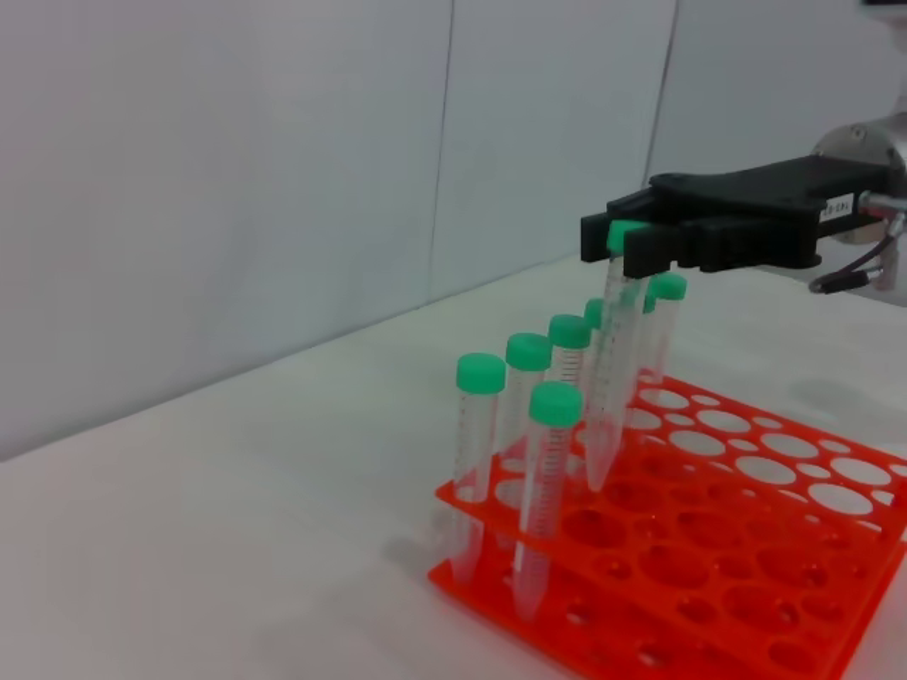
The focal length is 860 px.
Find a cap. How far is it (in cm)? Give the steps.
Position in the image: (479, 371)
Edge pixels: (457, 374), (505, 374)
Apparent span = 505 - 457 = 48 px
Actual span: about 2.0 cm
Depth = focal length * actual span / apparent span = 860 * 2.0 / 48 = 35.8 cm
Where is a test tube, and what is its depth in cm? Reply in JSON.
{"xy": [556, 407], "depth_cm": 33.2}
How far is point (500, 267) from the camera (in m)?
0.815
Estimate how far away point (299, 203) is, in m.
0.583
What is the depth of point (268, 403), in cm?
55.8
